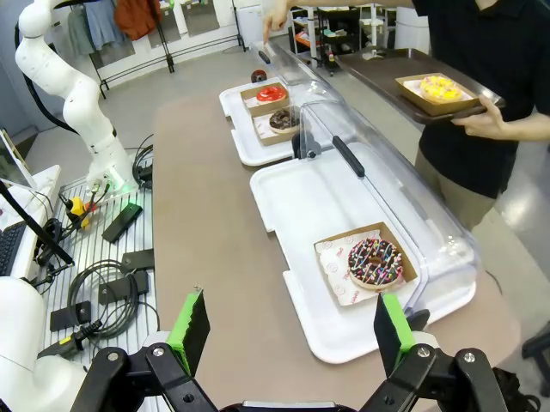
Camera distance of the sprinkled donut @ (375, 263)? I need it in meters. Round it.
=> 0.49
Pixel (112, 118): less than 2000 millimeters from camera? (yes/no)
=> no
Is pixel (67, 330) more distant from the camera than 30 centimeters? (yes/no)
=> yes
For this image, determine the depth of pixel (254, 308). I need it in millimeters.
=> 514
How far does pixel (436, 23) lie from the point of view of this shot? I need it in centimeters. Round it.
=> 58
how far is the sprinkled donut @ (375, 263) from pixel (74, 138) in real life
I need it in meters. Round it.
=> 3.49
